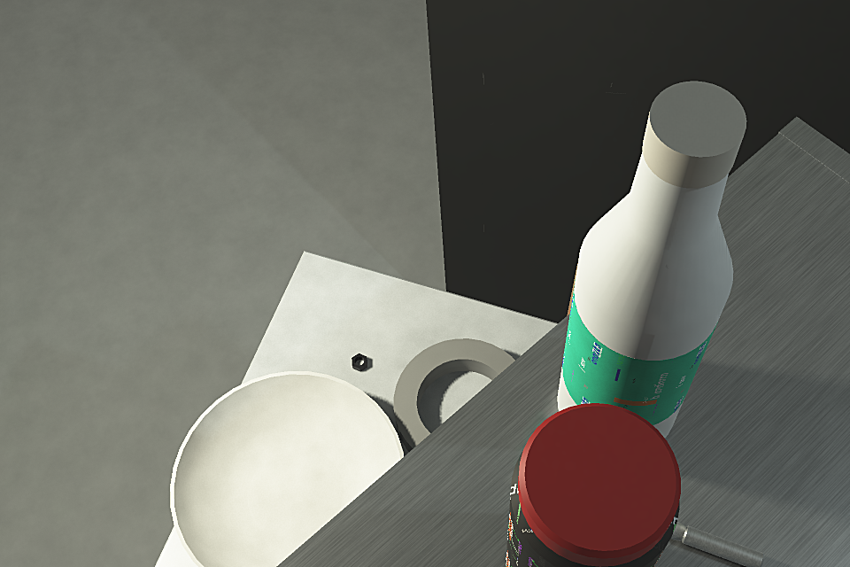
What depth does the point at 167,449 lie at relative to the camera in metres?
1.744

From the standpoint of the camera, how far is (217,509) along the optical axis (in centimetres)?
82.4

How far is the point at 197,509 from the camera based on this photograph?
32.03 inches

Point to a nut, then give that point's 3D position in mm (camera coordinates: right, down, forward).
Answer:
(358, 358), at (-58, 65, 891)

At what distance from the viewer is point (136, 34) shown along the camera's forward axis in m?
2.209

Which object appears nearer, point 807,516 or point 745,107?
point 807,516

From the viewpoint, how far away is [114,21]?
87.78 inches

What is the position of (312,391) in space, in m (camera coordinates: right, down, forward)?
(-0.092, 0.089, 0.852)

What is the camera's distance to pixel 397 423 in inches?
32.99

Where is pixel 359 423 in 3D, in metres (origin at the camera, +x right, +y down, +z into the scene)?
(-0.053, 0.115, 0.843)

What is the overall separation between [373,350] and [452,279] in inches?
31.44

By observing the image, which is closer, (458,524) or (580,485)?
(580,485)

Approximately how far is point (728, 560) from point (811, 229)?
194 mm

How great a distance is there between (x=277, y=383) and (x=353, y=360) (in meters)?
0.073

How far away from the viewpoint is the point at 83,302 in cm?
189.3

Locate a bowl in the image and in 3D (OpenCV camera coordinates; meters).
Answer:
(275, 467), at (-0.122, 0.151, 0.846)

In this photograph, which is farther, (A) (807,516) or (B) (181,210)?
(B) (181,210)

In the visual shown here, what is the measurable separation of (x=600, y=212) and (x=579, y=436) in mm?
1044

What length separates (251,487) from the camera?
83.9cm
